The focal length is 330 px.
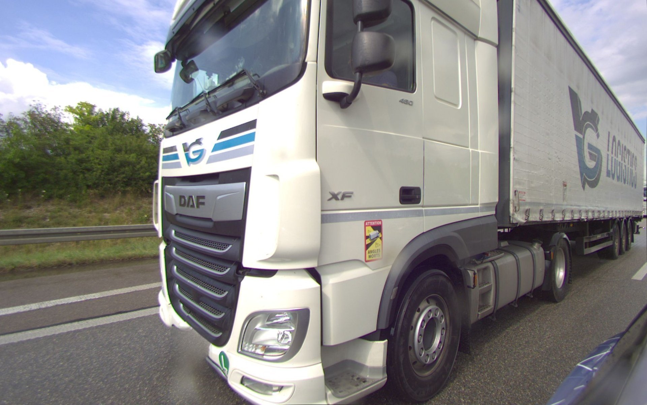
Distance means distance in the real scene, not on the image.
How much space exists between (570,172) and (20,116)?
1932 centimetres

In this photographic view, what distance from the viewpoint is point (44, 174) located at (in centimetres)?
1316

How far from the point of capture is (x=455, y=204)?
2.72m

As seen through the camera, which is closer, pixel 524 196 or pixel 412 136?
pixel 412 136

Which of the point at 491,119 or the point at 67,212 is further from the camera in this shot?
the point at 67,212

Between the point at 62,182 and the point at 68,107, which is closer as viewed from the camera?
the point at 62,182

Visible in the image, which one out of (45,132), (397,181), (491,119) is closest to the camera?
(397,181)

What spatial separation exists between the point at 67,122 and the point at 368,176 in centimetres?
1865

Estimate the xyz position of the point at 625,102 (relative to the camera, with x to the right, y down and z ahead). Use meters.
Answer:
(7.70, -2.34, 8.42)

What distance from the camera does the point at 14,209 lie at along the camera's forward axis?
11.8 meters

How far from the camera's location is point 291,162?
186cm

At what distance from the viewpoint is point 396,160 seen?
222 cm

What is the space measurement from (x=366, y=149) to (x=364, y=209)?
454 millimetres

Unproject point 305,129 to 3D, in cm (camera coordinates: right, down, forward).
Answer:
(-7, -36, 181)

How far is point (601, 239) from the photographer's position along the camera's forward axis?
8.78m

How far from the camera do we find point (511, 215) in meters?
3.66

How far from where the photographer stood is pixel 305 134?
5.99 ft

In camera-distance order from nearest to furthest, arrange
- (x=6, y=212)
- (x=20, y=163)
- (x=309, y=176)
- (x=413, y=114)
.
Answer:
(x=309, y=176), (x=413, y=114), (x=6, y=212), (x=20, y=163)

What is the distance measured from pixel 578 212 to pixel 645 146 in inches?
393

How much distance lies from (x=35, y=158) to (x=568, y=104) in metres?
16.3

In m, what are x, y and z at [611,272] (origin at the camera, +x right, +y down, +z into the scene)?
(6.13, 1.49, 7.01)

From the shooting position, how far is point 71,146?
45.7ft

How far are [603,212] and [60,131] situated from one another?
725 inches
